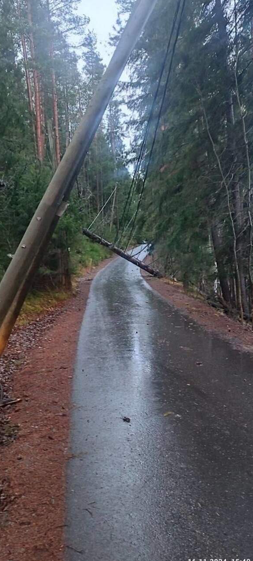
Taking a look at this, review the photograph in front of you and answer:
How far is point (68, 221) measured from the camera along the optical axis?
40.7 ft

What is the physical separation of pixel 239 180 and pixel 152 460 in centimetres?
817

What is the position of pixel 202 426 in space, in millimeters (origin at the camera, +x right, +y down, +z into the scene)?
(931, 1795, 4097)

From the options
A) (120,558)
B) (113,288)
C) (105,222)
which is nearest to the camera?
(120,558)

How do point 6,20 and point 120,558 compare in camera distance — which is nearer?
point 120,558

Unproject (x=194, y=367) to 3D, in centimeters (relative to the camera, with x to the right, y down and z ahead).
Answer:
(126, 162, 617)

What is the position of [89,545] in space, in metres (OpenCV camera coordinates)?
(-0.27, 1.92, 2.43)

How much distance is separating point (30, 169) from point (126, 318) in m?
6.22

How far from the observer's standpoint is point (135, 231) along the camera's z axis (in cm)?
2272

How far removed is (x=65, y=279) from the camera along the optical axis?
45.8 feet

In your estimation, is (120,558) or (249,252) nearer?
(120,558)

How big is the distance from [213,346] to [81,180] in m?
28.7

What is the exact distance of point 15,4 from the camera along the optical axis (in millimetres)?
15595

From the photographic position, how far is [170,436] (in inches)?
153

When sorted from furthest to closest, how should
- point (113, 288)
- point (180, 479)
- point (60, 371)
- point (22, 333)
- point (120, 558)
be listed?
point (113, 288) > point (22, 333) > point (60, 371) > point (180, 479) > point (120, 558)

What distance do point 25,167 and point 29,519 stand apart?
1010 centimetres

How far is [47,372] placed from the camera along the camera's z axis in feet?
19.8

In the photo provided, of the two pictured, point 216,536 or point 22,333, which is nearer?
point 216,536

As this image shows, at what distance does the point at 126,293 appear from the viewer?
15.6 metres

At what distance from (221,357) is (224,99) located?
713 cm

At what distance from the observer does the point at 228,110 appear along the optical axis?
9490mm

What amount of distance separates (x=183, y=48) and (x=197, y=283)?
9.27m

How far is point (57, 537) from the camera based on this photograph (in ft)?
8.19
